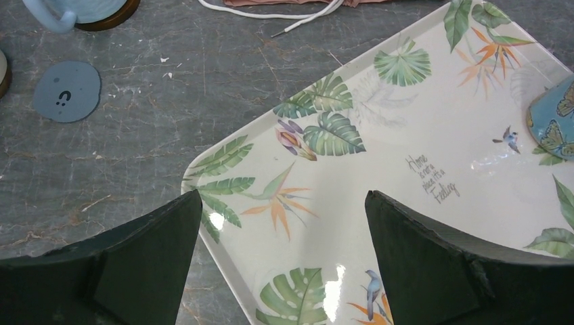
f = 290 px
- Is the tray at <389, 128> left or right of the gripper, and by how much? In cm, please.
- Right 11.9 centimetres
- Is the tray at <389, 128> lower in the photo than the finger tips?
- No
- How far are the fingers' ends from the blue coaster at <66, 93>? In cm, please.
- About 35.3 centimetres
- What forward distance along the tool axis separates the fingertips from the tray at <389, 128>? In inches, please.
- About 6.2 inches
